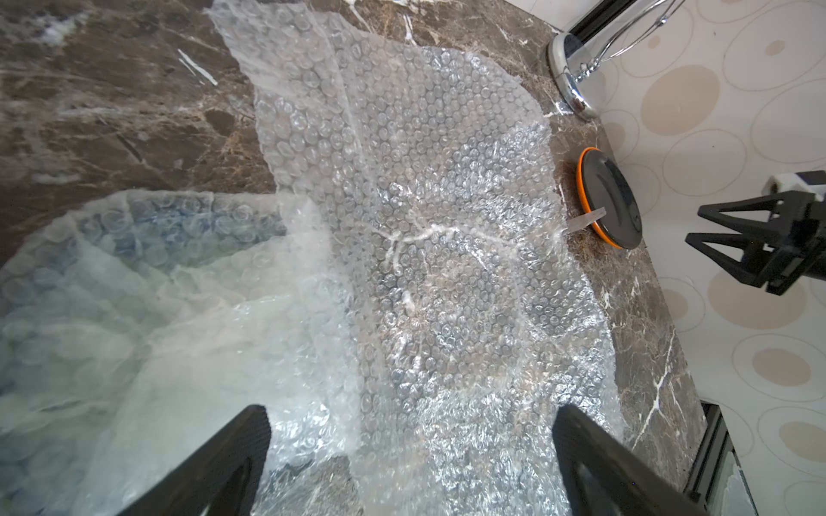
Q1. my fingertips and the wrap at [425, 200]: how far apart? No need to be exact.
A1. 192 millimeters.

